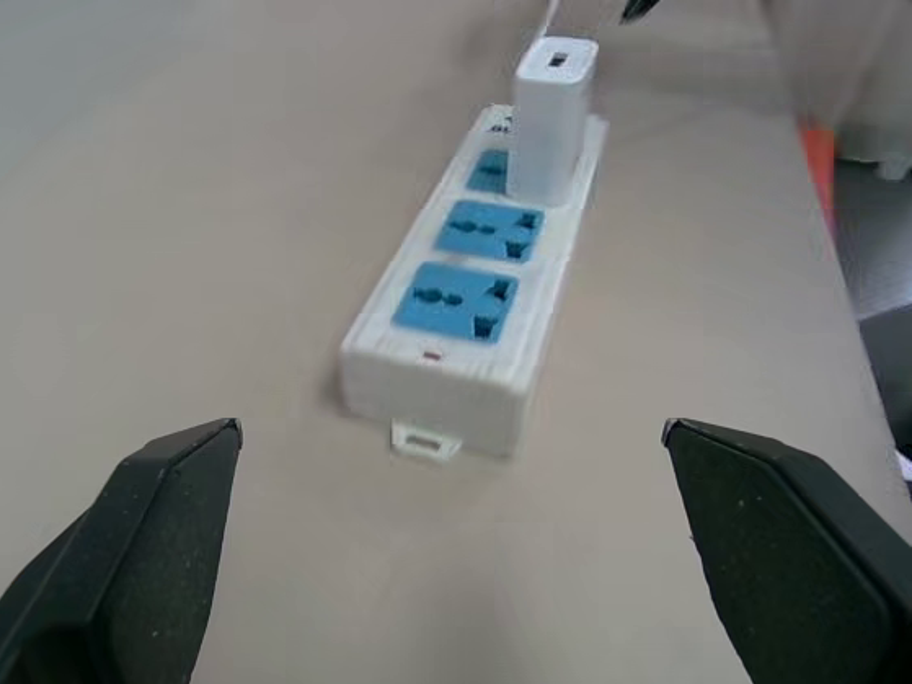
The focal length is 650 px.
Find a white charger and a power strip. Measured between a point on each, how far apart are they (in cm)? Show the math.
White charger: pixel (553, 103), depth ≈ 20.5 cm
Power strip: pixel (480, 310), depth ≈ 19.3 cm
Gap in the image plane ≈ 7.3 cm
Depth gap = 20.5 - 19.3 = 1.2 cm
Straight-line distance = √(gap in the image plane² + depth gap²) = √(7.3² + 1.2²) = 7.4 cm
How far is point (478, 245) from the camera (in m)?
0.21
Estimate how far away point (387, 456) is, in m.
0.20
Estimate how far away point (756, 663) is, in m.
0.08
